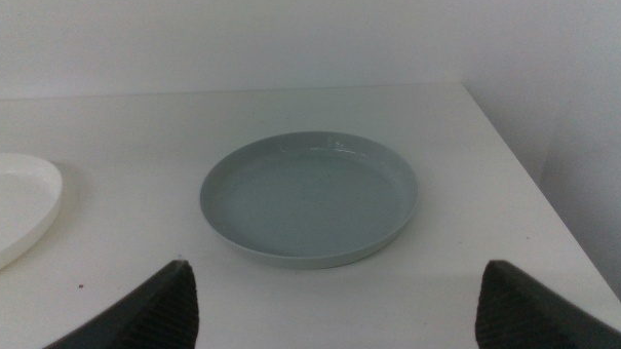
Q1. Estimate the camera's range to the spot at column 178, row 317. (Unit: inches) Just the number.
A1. 4.1

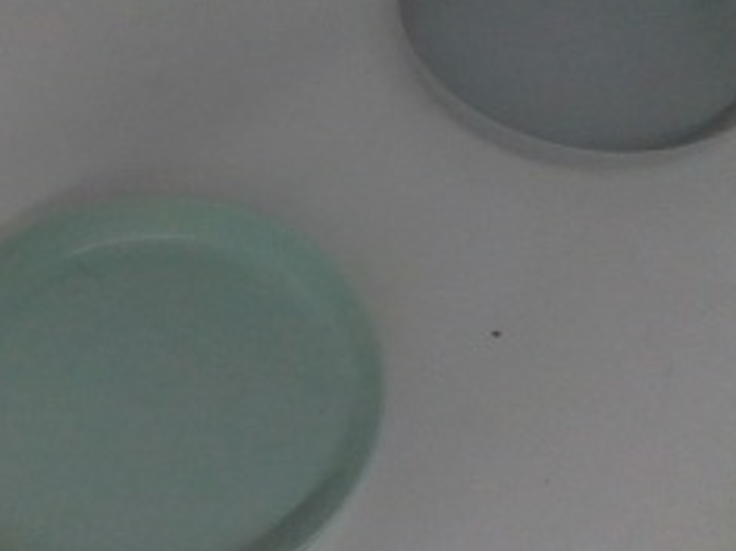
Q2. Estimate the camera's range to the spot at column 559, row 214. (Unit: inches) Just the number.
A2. 24.9

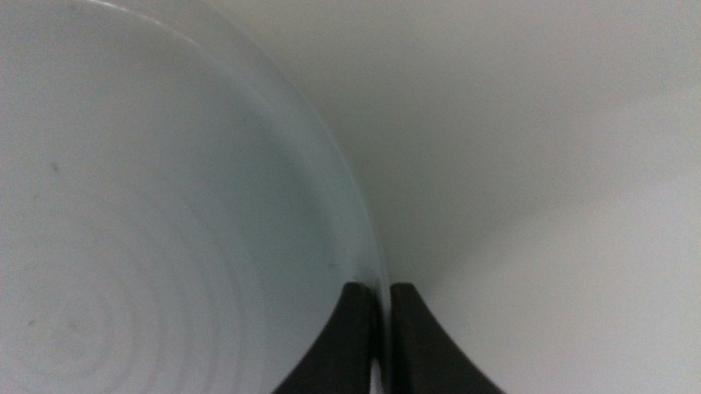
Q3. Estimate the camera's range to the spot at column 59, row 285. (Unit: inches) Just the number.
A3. 5.3

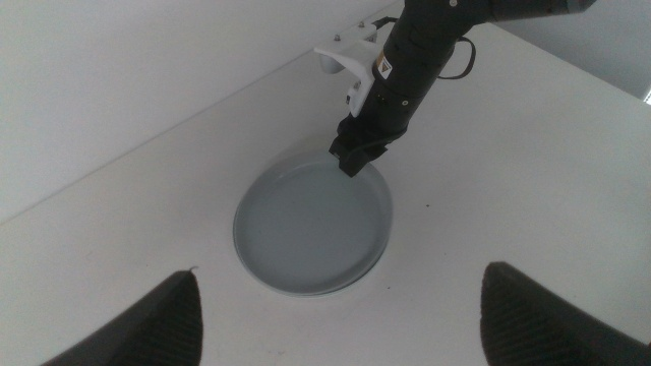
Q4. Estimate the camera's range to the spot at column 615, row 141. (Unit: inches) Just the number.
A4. 24.4

